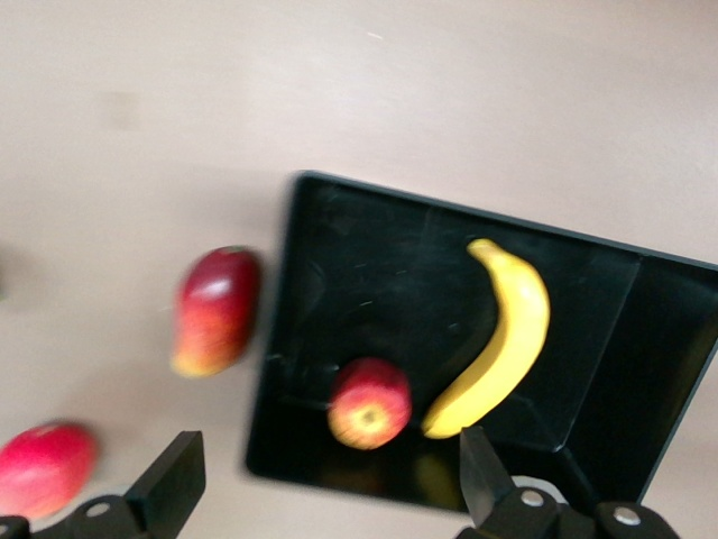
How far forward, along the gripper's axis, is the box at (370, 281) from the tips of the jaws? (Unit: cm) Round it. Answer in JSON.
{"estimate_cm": 24}
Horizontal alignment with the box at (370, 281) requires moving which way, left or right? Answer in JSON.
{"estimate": "right"}
